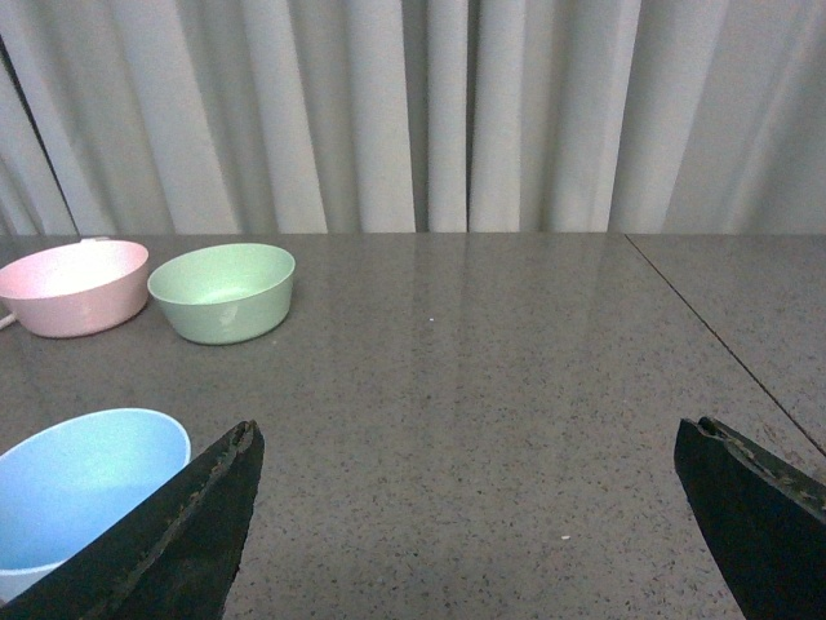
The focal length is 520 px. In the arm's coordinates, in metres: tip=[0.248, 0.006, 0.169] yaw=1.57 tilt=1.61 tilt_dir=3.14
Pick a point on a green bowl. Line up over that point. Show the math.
Green bowl: pixel (216, 306)
Where the gripper would land: below the image
Offset right in the image ≈ -0.158 m
Offset up in the image ≈ 0.262 m
Image right, in the arm's axes = (cos(yaw), sin(yaw)) = (cos(1.57), sin(1.57)) = (0.001, 1.000)
Image up, in the arm's axes = (-sin(yaw), cos(yaw)) = (-1.000, 0.001)
Move = offset right · image right + offset up · image up = -0.158 · (0.001, 1.000) + 0.262 · (-1.000, 0.001) = (-0.262, -0.158) m
New position = tip + move = (0.248, 0.006) + (-0.262, -0.158) = (-0.014, -0.152) m
Distance to move = √((-0.262)² + (-0.158)²) = 0.306 m
Lined up before moving (within 0.02 m)? 0.306 ≥ 0.02, so no
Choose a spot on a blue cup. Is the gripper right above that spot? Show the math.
Blue cup: pixel (75, 477)
Where the gripper would land: below the image
Offset right in the image ≈ -0.158 m
Offset up in the image ≈ 0.085 m
Image right, in the arm's axes = (cos(yaw), sin(yaw)) = (cos(1.57), sin(1.57)) = (0.001, 1.000)
Image up, in the arm's axes = (-sin(yaw), cos(yaw)) = (-1.000, 0.001)
Move = offset right · image right + offset up · image up = -0.158 · (0.001, 1.000) + 0.085 · (-1.000, 0.001) = (-0.085, -0.158) m
New position = tip + move = (0.248, 0.006) + (-0.085, -0.158) = (0.163, -0.152) m
Distance to move = √((-0.085)² + (-0.158)²) = 0.179 m
Lined up (within 0.02 m)? 0.179 ≥ 0.02, so no
